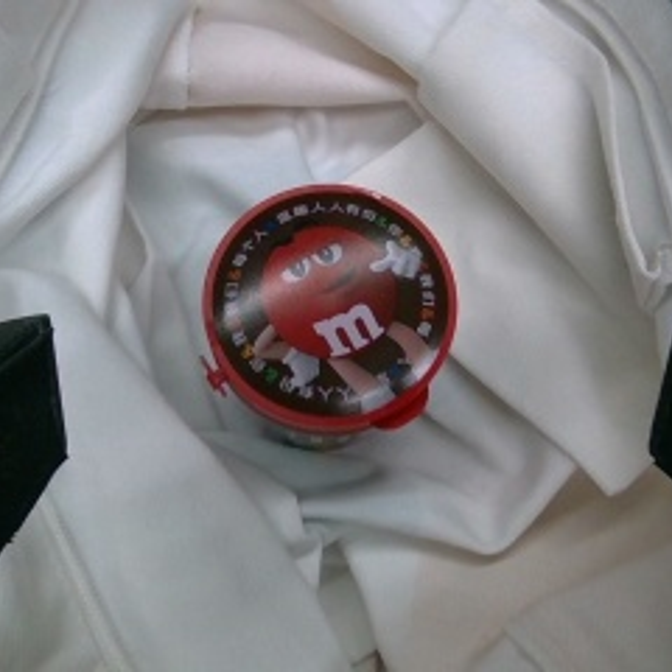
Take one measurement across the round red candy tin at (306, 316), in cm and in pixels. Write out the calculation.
True size ~ 6.2 cm
Opposite edges: (205, 316), (455, 316)
Apparent size = 455 - 205 = 250 px
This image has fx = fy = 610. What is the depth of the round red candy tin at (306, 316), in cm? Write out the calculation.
Distance = focal length * true size / apparent size = 610 * 6.2 / 250 = 15.1 cm
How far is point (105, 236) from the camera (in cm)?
19.4
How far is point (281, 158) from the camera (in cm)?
24.5
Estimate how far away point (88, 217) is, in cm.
19.5
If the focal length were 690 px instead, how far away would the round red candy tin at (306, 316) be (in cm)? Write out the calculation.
Distance = focal length * true size / apparent size = 690 * 6.2 / 250 = 17.1 cm
